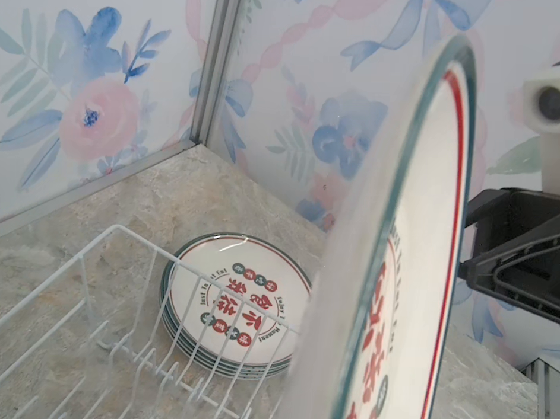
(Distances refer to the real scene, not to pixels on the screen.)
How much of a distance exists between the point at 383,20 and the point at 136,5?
1.126 feet

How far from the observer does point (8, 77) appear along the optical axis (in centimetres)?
44.4

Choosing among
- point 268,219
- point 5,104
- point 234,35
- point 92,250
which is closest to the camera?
point 5,104

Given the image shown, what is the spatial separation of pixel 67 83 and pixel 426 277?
1.648 ft

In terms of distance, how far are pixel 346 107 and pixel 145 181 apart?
1.138 ft

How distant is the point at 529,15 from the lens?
20.73 inches

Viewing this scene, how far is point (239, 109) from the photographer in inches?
30.86

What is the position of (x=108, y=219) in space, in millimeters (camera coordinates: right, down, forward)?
(-242, 16, 558)

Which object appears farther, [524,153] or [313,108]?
[313,108]

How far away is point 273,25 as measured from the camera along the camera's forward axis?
0.69 m

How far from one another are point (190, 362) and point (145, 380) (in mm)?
51

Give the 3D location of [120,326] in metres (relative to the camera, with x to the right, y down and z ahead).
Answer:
(-0.185, 0.128, 0.443)

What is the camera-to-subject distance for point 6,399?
0.35 meters

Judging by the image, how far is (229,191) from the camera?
70.3 cm

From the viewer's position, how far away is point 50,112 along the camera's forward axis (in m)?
0.51

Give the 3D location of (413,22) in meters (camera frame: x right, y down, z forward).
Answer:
(0.183, -0.238, 0.591)

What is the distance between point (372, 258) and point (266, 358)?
1.365 feet

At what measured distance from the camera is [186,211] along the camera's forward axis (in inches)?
24.68

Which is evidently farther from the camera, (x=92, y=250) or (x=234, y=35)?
(x=234, y=35)

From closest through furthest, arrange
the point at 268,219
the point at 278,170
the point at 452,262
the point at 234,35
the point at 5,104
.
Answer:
the point at 452,262 < the point at 5,104 < the point at 268,219 < the point at 234,35 < the point at 278,170

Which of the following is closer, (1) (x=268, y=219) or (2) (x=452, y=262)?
(2) (x=452, y=262)

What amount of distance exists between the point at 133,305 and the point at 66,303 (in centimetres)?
7.3

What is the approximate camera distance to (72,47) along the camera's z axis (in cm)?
49.8
